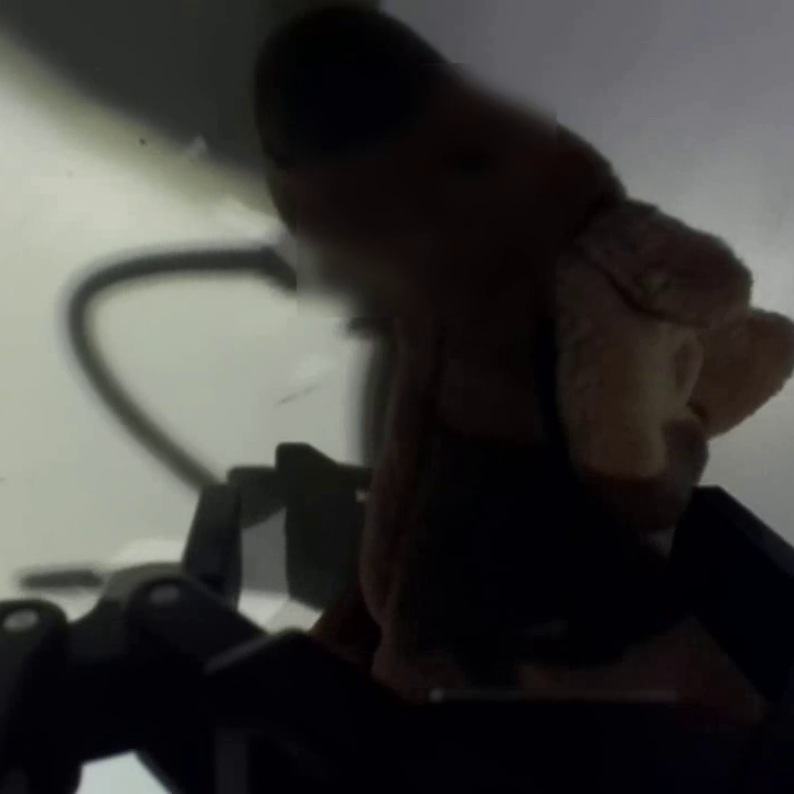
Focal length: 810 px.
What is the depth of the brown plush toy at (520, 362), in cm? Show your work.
Actual size ~ 9.8 cm
Opposite edges: (502, 683), (534, 115)
Size in pixels = sqrt((534 - 502)**2 + (683 - 115)**2) = 569 px
Distance from the camera = focal length * actual size / size in pixels = 810 * 9.8 / 569 = 14.0 cm
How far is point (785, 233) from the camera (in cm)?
17.2
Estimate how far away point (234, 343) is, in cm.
19.2
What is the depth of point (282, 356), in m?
0.19
